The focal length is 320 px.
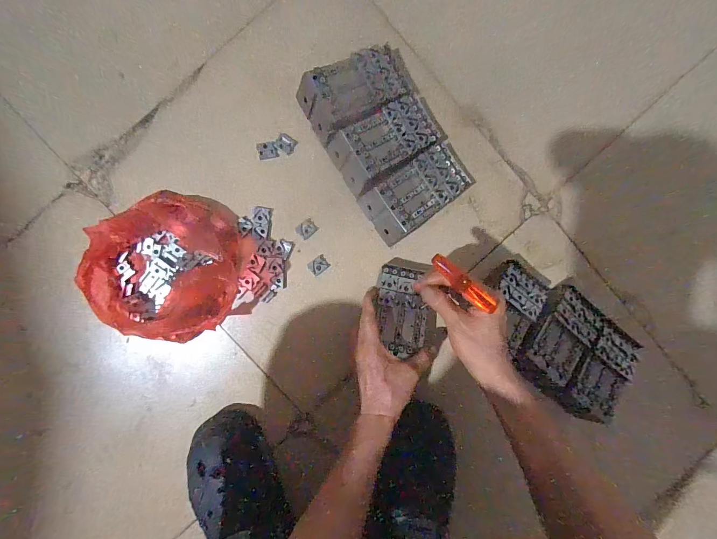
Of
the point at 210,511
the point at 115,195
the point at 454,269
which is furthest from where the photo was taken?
the point at 115,195

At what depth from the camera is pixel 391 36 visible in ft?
1.60

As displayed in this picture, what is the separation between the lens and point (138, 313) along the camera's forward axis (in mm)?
475

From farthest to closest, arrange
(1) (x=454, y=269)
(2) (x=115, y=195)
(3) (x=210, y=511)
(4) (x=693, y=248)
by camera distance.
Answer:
1. (4) (x=693, y=248)
2. (2) (x=115, y=195)
3. (3) (x=210, y=511)
4. (1) (x=454, y=269)

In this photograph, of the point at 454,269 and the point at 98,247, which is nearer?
the point at 454,269

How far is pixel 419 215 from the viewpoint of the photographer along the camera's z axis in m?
0.45

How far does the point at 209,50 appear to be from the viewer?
18.39 inches

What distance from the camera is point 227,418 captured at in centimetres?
47.9

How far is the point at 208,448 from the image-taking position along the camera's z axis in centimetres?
45.6

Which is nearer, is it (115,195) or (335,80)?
(335,80)

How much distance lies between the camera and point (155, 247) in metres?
0.48

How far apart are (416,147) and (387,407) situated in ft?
1.14

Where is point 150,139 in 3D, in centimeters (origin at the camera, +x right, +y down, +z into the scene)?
(-31.1, -19.5, 48.1)

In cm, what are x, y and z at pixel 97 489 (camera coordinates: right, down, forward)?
(-38.7, 32.6, 47.6)

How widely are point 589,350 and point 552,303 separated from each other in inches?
3.48

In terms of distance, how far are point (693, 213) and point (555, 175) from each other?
281mm

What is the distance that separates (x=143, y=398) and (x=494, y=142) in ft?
2.18

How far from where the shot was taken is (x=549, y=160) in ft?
1.68

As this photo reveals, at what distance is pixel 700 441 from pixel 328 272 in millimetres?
704

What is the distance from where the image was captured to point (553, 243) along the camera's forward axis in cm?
51.5

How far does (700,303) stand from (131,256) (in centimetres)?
94.0

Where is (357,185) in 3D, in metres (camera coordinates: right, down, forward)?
(-0.001, -0.120, 0.459)

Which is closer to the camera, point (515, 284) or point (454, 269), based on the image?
point (454, 269)
